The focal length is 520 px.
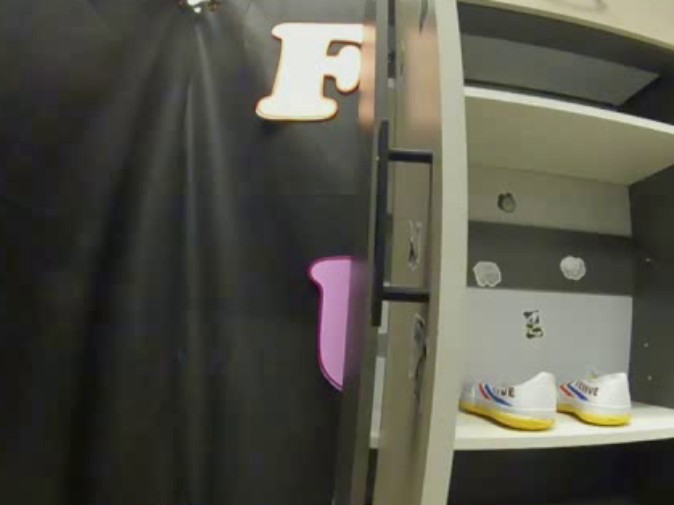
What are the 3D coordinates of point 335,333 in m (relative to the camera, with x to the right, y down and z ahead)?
(-0.002, 0.169, 0.931)

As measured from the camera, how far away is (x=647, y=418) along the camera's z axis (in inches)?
22.07

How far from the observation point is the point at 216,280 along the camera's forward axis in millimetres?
957

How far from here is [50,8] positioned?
53.2cm

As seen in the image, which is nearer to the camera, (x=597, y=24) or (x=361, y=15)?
(x=597, y=24)

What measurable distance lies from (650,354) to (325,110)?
794 mm

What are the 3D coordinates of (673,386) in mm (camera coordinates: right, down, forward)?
(519, 220, 640)

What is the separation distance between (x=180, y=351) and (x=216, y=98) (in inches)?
23.29

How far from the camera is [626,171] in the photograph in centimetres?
77.3

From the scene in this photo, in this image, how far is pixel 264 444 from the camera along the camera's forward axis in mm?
911

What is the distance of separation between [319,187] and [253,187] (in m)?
0.129

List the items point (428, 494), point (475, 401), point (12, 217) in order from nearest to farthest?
1. point (428, 494)
2. point (12, 217)
3. point (475, 401)

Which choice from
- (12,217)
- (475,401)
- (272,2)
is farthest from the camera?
(272,2)

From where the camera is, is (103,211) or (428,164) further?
(103,211)

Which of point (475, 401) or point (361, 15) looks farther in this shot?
point (361, 15)

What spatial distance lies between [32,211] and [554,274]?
0.789 m

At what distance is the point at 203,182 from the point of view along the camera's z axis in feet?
3.205

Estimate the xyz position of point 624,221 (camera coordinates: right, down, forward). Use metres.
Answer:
(0.523, -0.074, 0.830)

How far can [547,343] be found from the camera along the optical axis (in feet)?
2.621

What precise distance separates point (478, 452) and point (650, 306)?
399 millimetres

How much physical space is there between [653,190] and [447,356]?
0.722 meters

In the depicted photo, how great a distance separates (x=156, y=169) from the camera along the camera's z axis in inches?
36.17

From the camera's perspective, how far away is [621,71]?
71.4 centimetres
